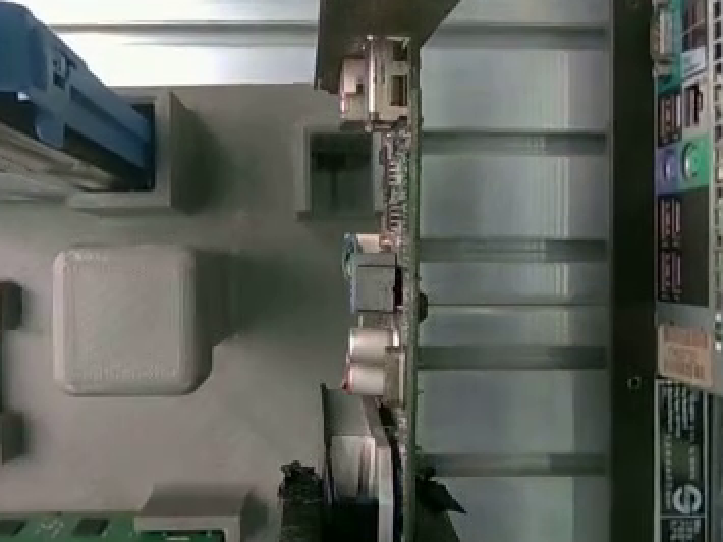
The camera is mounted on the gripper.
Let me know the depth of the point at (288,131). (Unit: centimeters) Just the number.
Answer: 29.1
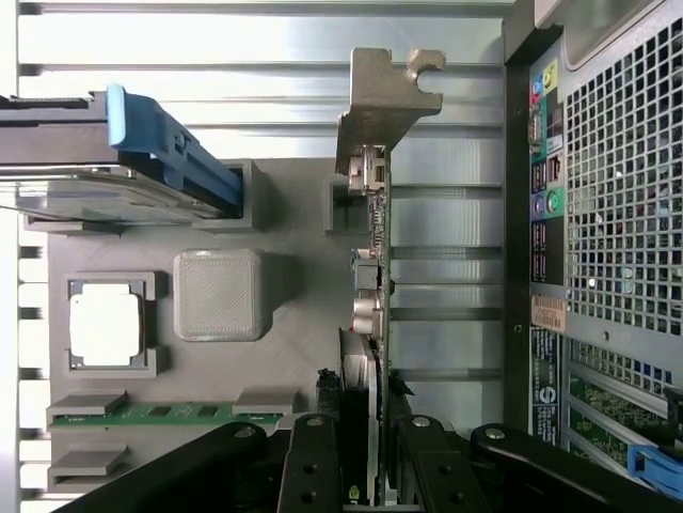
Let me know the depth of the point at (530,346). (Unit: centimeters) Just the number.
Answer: 25.8
